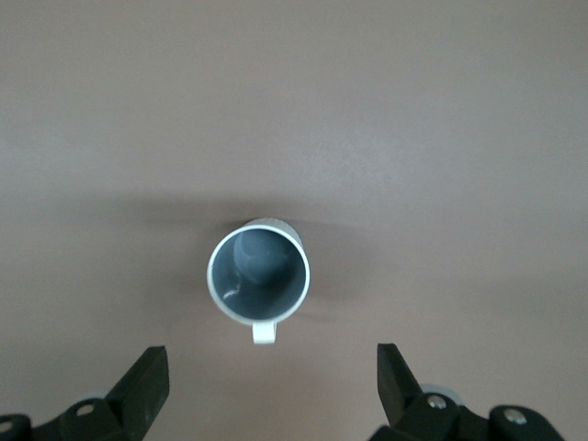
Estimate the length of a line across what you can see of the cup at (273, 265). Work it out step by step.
Actual span ≈ 8.8 cm
Endpoints: (225, 313), (300, 239)
Span in pixels = sqrt((300 - 225)^2 + (313 - 239)^2) = 105 px
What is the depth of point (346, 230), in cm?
37.4
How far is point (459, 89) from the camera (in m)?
0.356
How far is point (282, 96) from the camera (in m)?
0.359
